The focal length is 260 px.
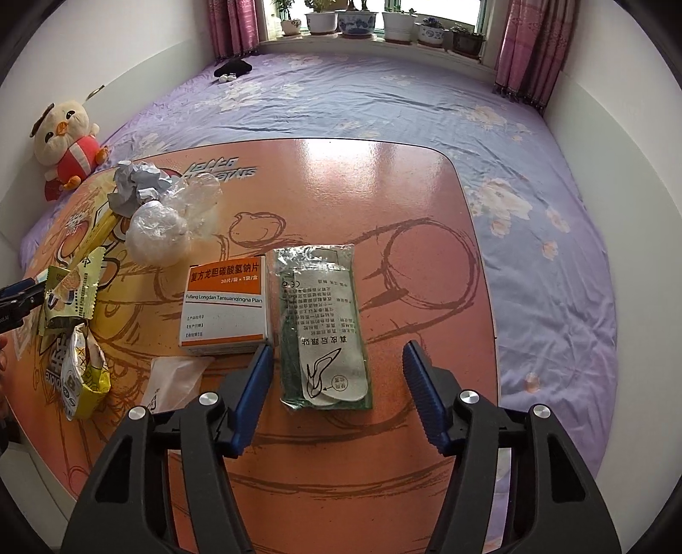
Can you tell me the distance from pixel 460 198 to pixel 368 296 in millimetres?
121

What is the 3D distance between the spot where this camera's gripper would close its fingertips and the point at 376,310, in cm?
3.0

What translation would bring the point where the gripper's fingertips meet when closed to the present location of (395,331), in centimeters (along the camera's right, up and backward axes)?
(2.8, 1.0, -0.5)

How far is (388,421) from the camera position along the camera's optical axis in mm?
110

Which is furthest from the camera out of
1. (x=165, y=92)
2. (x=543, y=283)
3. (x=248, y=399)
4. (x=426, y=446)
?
(x=165, y=92)

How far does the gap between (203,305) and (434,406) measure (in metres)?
0.117

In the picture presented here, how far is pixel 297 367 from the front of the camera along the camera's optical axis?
0.375 ft

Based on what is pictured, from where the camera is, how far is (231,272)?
0.134m

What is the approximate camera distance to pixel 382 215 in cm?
17.8

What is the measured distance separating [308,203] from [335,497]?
18.4 cm

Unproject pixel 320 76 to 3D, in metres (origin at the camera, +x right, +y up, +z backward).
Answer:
(-0.097, 0.983, -0.976)

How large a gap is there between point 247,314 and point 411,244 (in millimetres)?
108

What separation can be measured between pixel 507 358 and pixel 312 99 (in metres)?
1.025

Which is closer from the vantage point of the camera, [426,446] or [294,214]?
[426,446]

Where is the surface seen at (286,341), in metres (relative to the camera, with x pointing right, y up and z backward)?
(-0.026, -0.029, -0.120)

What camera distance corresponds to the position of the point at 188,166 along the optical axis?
0.753 ft

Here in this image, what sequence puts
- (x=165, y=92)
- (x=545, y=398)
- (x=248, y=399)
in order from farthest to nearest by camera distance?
(x=165, y=92), (x=545, y=398), (x=248, y=399)

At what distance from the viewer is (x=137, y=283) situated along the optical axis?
15.2 cm

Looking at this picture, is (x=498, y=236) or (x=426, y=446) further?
(x=498, y=236)

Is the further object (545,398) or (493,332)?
(545,398)

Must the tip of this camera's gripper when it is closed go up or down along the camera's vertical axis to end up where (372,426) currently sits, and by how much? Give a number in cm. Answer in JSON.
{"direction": "down", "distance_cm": 3.2}

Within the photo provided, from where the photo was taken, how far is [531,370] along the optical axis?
0.338 meters

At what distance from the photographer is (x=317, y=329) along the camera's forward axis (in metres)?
0.121

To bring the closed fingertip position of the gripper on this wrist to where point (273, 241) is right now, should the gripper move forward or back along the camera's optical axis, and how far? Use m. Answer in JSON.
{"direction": "forward", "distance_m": 0.038}

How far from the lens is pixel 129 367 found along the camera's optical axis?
11.9 cm

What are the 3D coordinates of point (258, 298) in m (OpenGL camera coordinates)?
(-0.041, -0.009, -0.127)

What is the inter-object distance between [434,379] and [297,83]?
128.7 cm
